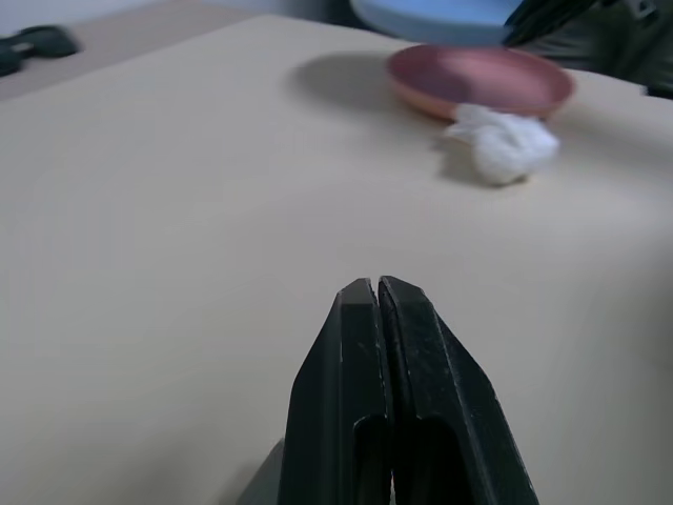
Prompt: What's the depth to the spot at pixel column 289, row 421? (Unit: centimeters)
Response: 6.0 centimeters

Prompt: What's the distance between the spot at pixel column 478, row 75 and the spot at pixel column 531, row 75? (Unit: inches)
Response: 2.2 inches

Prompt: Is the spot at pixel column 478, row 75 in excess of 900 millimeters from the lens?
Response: no

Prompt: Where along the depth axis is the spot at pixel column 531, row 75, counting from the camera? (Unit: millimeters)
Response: 449 millimeters

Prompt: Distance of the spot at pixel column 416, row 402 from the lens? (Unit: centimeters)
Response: 5.8 centimeters

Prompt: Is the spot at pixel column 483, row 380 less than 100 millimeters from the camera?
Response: yes

